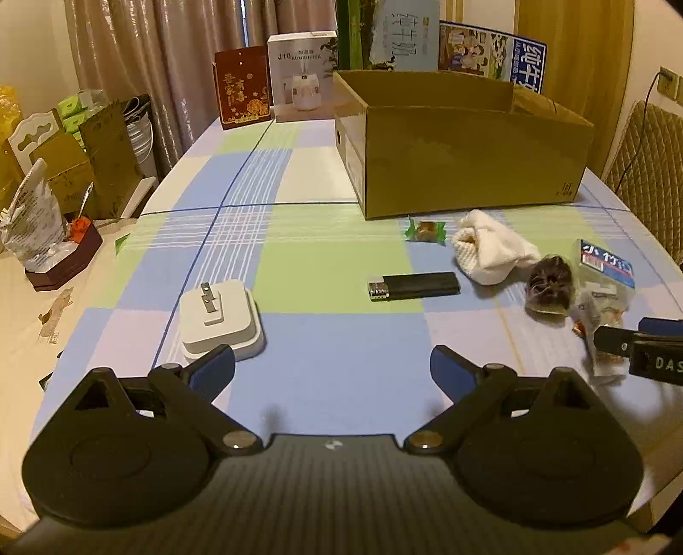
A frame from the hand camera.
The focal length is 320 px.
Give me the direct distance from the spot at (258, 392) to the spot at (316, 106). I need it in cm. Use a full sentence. The distance separating the spot at (258, 392) and the spot at (316, 106) is roughly 57.0 cm.
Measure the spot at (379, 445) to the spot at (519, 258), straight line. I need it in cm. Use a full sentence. The real-world distance between the spot at (379, 445) and the spot at (519, 258) is approximately 25.6 cm.
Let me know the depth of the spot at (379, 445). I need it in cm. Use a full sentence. The camera depth at the spot at (379, 445) is 5.9 cm.
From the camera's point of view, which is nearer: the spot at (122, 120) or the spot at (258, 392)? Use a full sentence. Of the spot at (258, 392) and the spot at (122, 120), the one nearer the lens is the spot at (258, 392).
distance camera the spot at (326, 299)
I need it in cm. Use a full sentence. The spot at (326, 299) sits 27.3 cm from the camera.
